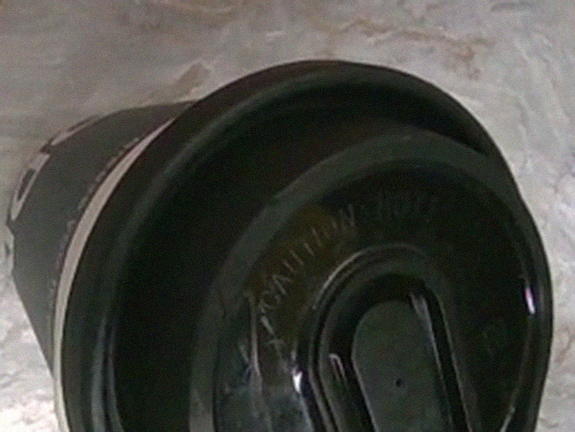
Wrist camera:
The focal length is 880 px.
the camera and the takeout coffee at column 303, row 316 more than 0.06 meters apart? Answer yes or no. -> Yes.
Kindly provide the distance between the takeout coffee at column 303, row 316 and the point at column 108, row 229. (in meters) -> 0.03 meters.
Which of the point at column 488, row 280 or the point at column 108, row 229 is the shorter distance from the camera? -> The point at column 108, row 229.
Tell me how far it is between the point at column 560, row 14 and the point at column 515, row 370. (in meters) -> 0.19 meters.
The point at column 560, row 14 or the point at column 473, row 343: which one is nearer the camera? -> The point at column 473, row 343.
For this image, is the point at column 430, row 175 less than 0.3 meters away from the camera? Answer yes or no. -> Yes.
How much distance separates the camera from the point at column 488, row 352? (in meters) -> 0.15 meters.
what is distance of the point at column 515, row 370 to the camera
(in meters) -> 0.15 meters.
